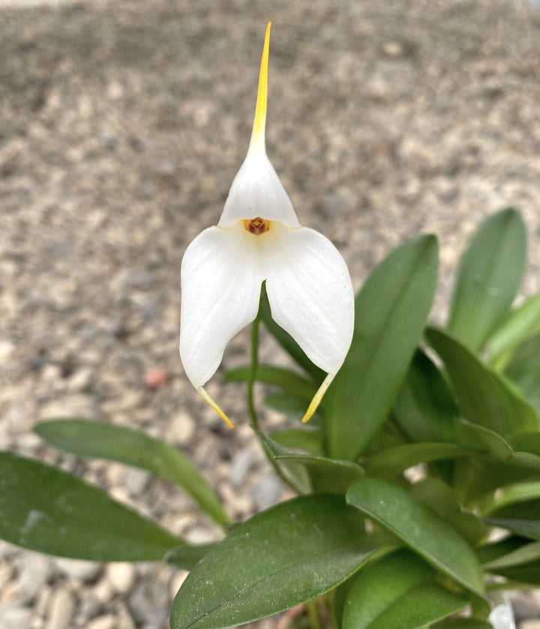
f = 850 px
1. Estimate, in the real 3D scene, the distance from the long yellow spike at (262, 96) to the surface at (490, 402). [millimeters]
Roughly 112 mm.
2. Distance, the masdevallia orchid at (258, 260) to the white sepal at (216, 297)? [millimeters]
Roughly 14 mm in a straight line.
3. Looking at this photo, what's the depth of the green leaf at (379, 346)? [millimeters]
It's roughly 233 mm from the lens.
